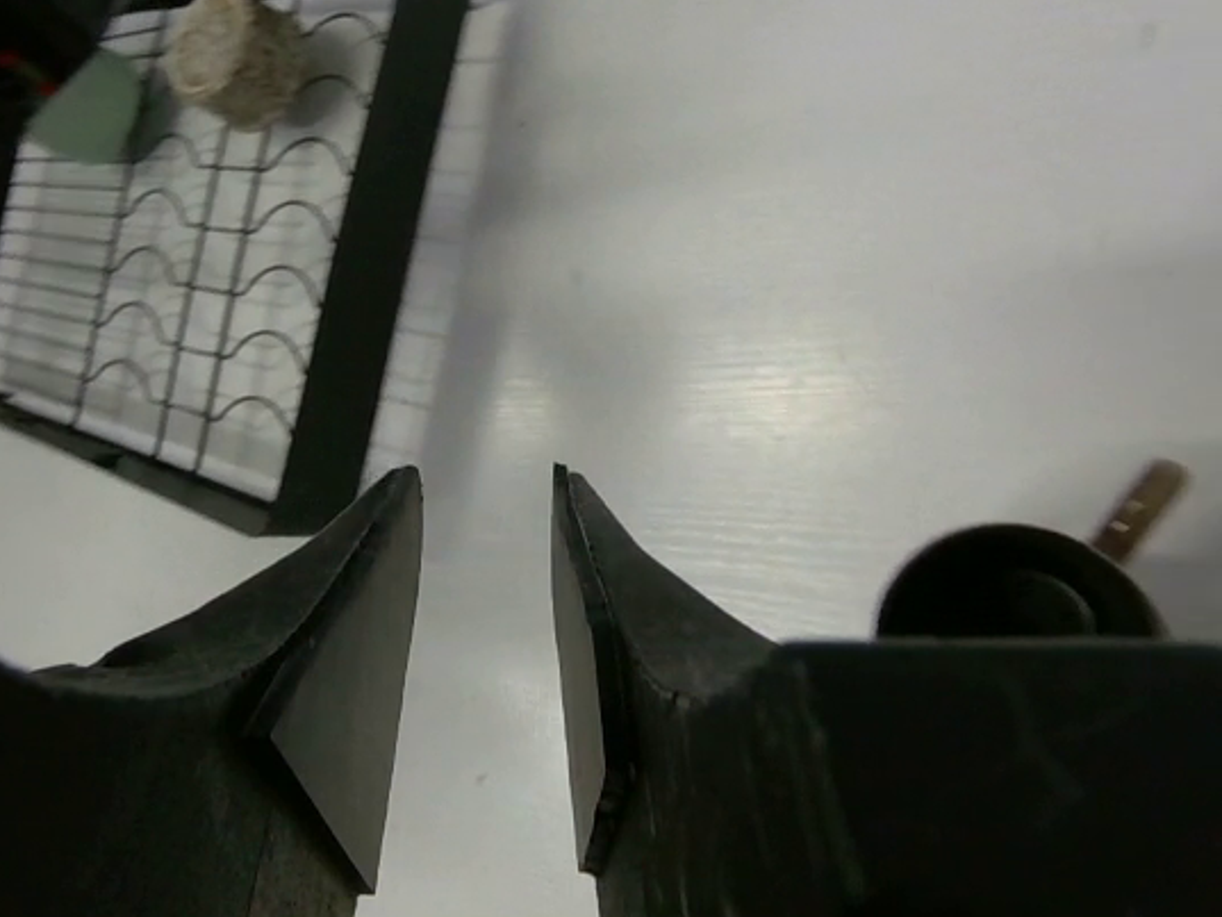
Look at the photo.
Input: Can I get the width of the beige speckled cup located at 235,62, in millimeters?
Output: 76 millimeters.
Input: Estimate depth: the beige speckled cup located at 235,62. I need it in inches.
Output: 18.1 inches.
